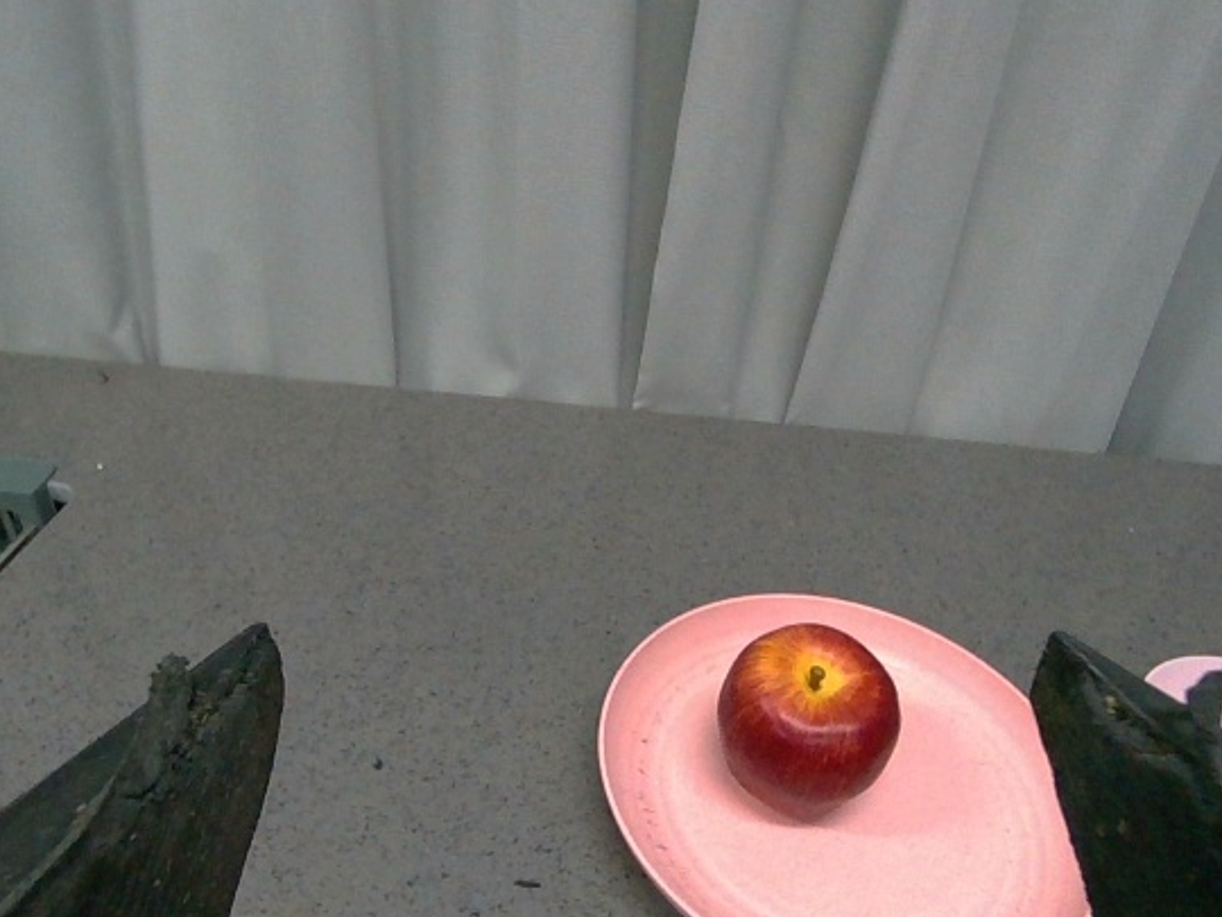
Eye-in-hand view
Width-wise, the apple comes in at 3.0 inches.
From the viewpoint of this photo, the plate is 15.8 inches away.
Measured in 3D, the distance from the plate seen at (928, 866) to the apple seen at (806, 718) is 3.7 inches.
